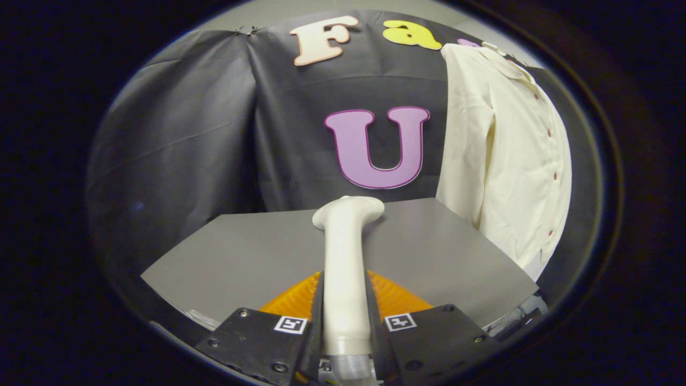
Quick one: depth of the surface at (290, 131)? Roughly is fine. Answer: It's about 20 inches away.
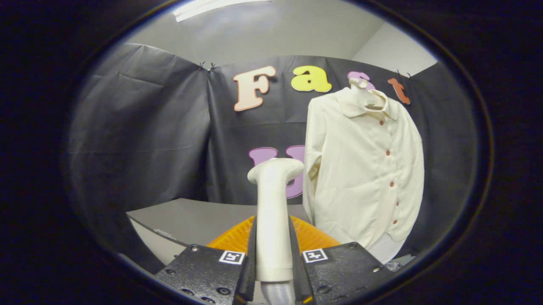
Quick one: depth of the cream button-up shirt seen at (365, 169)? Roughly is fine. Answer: It's about 12 inches away.
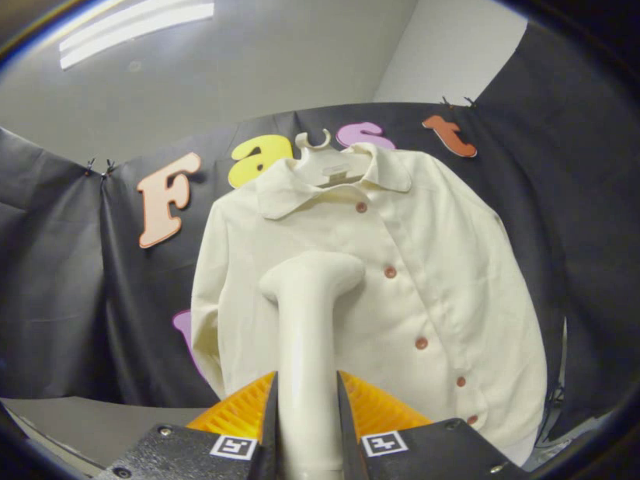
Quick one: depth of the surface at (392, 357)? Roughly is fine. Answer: It's about 9 inches away.
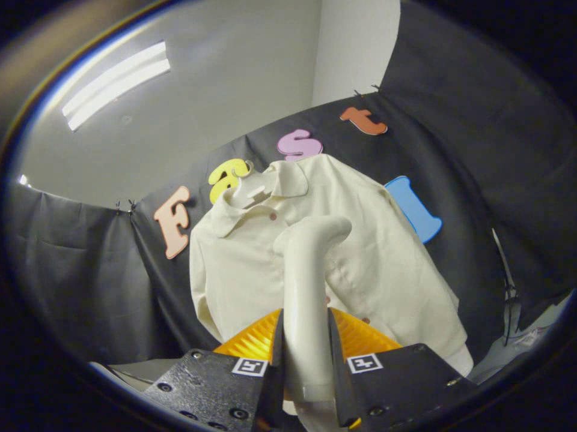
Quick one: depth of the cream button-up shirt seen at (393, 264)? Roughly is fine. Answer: It's about 11 inches away.
